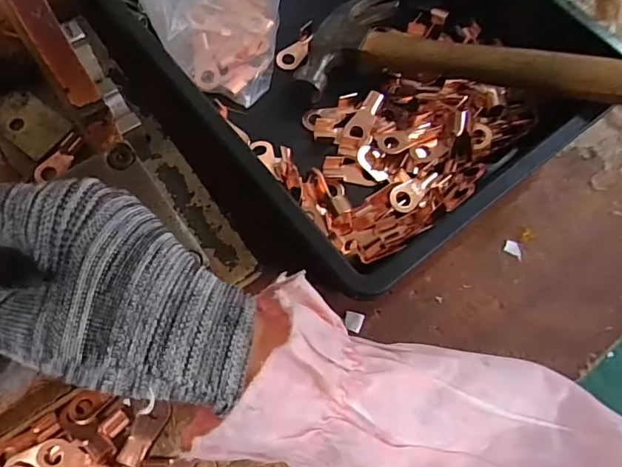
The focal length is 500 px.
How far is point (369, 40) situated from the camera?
0.369m

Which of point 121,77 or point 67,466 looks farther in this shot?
point 121,77

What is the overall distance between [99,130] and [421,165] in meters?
0.214

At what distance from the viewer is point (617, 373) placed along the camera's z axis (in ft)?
3.332

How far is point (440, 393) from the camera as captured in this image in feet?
0.642

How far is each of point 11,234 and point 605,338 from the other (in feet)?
1.153

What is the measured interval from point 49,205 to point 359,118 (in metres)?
0.252

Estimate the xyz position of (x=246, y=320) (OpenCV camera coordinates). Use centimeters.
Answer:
(-2.3, 3.1, 17.2)

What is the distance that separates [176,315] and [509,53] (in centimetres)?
27.9

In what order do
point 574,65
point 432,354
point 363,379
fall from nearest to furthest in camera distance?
point 363,379 → point 432,354 → point 574,65

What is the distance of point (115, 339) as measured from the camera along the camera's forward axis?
0.153 metres

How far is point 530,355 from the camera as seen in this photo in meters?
0.331

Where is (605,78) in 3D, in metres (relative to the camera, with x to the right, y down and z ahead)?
(0.169, -0.090, 0.314)

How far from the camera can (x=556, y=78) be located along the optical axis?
1.073ft

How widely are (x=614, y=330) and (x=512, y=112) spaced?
0.165 metres

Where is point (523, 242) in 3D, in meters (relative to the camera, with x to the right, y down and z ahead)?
(0.144, 0.007, 0.363)

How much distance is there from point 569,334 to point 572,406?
0.470 ft

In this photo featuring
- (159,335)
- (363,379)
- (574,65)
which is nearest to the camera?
(159,335)

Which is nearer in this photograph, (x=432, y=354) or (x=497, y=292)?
(x=432, y=354)

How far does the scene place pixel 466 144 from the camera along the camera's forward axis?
36.7cm

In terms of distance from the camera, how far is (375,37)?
36.9 centimetres

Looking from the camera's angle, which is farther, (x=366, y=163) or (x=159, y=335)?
(x=366, y=163)

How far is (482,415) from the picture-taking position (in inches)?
7.85
